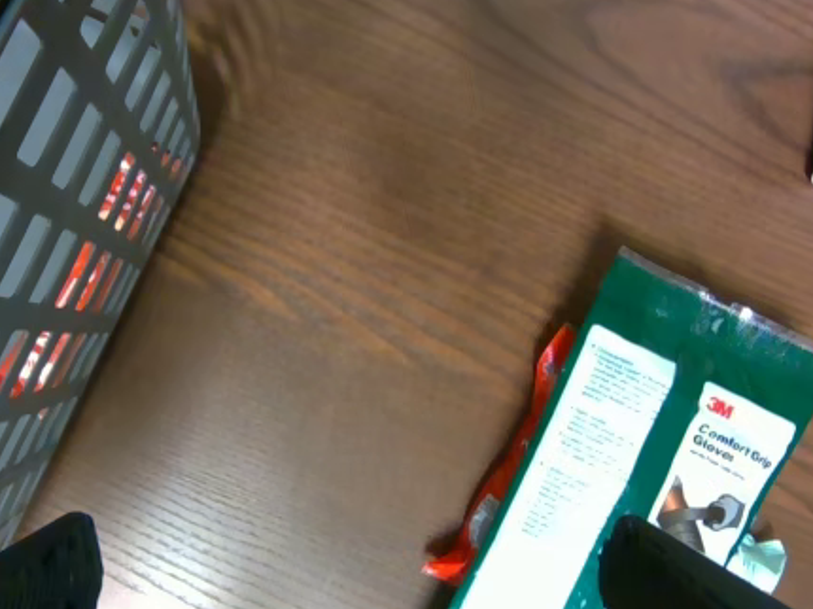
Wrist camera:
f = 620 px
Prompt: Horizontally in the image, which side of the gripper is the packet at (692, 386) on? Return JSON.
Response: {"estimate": "right"}

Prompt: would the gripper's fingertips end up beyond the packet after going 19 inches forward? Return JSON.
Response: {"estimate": true}

